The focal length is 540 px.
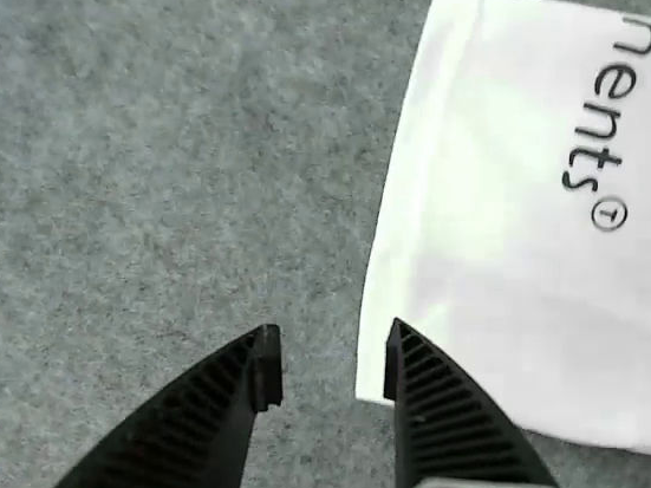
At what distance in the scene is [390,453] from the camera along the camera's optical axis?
20.9 cm

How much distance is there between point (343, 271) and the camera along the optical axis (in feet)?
0.665

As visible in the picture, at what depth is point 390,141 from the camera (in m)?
0.197

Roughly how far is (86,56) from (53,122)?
0.028 metres

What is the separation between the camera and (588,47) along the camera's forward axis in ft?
0.621

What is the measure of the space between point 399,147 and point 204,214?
0.253 ft

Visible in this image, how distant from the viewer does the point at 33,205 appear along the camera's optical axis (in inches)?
8.14

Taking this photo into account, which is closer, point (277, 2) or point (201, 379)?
point (201, 379)

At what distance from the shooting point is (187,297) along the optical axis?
207 millimetres

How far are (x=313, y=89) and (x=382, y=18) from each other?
0.034 m

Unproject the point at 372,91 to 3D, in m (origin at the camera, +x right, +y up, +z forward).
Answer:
(0.017, 0.055, 0.196)

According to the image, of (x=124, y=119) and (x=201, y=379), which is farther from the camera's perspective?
(x=124, y=119)

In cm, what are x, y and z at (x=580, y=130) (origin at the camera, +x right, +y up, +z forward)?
(8.8, 3.9, 19.2)

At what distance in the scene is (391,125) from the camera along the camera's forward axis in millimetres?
197

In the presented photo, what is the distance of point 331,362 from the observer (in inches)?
8.12

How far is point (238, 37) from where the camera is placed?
0.646 ft

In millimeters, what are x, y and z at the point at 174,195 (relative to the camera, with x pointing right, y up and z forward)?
(-58, 19, 204)

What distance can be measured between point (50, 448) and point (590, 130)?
241mm

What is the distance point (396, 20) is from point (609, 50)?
72 millimetres

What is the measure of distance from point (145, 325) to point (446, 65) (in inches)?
5.84
